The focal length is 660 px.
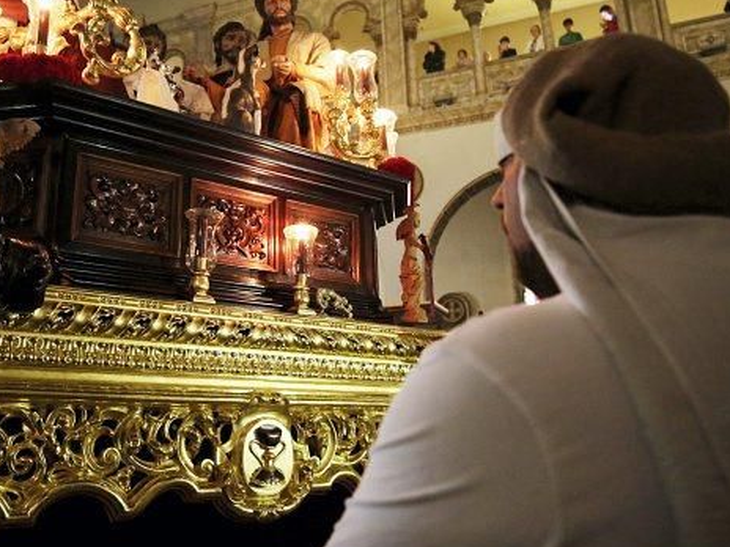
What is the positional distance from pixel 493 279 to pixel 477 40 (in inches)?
159

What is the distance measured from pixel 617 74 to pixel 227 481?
1.09m

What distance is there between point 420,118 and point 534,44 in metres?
2.59

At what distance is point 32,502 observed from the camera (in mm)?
1142

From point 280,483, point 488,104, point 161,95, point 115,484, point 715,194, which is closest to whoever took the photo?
point 715,194

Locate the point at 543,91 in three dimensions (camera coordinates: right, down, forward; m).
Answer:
(0.20, -0.20, 0.76)

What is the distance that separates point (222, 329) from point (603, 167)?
0.93m

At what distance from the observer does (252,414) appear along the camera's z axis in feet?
4.85

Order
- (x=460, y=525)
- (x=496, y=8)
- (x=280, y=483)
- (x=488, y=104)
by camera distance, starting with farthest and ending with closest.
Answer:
(x=496, y=8)
(x=488, y=104)
(x=280, y=483)
(x=460, y=525)

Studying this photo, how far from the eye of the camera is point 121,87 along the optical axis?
7.17 ft

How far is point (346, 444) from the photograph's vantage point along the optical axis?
65.8 inches

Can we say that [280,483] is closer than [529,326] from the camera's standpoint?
No

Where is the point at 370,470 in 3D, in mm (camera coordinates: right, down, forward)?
(3, 191, 658)

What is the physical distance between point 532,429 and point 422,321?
1.98 metres

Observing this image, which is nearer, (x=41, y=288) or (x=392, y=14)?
(x=41, y=288)

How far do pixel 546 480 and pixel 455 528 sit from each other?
0.09 meters

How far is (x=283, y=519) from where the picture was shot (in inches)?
74.3

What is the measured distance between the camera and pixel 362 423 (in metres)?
1.72

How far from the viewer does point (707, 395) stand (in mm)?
614

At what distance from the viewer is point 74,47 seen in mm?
2115

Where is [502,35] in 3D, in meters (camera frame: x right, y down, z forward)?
(2.78, -4.90, 13.68)

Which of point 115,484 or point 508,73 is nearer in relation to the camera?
point 115,484

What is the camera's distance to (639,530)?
0.60 m
